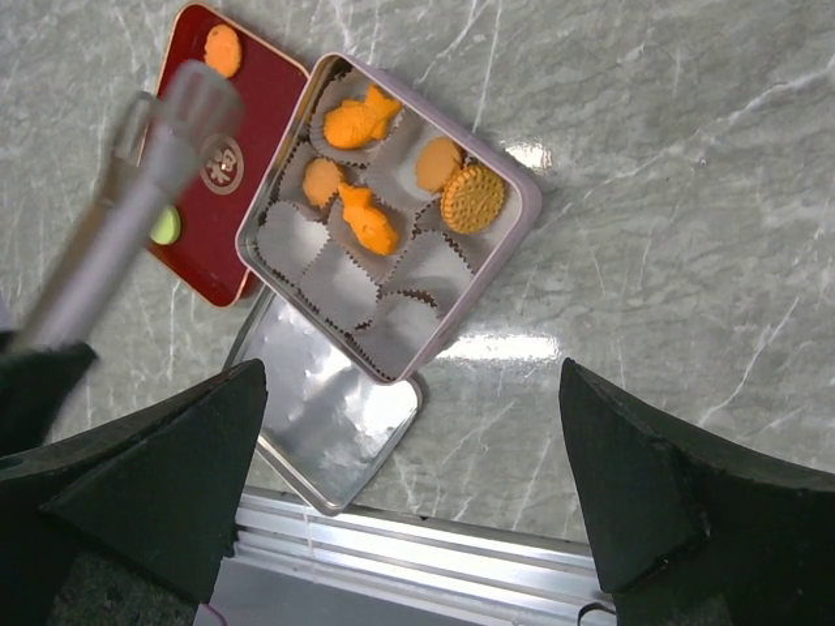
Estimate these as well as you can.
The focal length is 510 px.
If only the left half of the picture were kept, would the white pleated paper cup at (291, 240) be cropped out?
[A] no
[B] yes

A

Held up as a printed transparency and seen from its reverse side, which side of the round orange cookie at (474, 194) would the white pleated paper cup be on, left or right?
[A] left
[B] right

B

